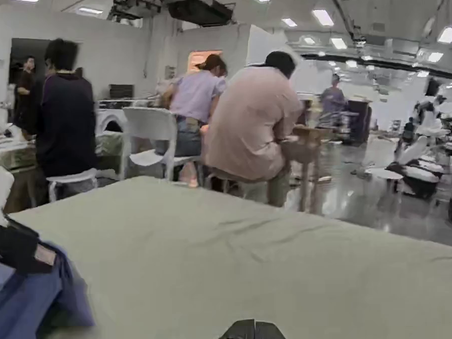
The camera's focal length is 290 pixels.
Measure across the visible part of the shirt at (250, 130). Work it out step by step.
Real span ≈ 59.3 cm
Edges: (236, 175), (272, 67)
Span in pixels = √((272 − 236)² + (175 − 67)²) = 114 px
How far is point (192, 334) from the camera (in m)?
0.427
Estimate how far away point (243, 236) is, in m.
0.797
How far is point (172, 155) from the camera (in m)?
1.746
